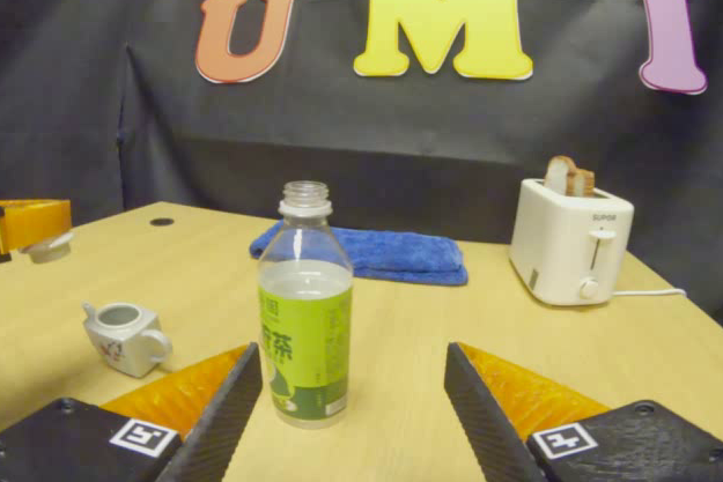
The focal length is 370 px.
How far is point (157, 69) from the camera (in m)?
1.078
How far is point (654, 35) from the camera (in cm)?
47.8
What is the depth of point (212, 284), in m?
0.524
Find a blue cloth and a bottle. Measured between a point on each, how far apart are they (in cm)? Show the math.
Blue cloth: at (396, 256), depth ~ 58.8 cm
Bottle: at (303, 261), depth ~ 22.8 cm
Difference in the image plane ~ 11.7 cm
Depth difference = 58.8 - 22.8 = 36.0 cm
Distance = sqrt(difference in the image plane**2 + depth difference**2) = sqrt(11.7**2 + 36.0**2) = 37.9 cm
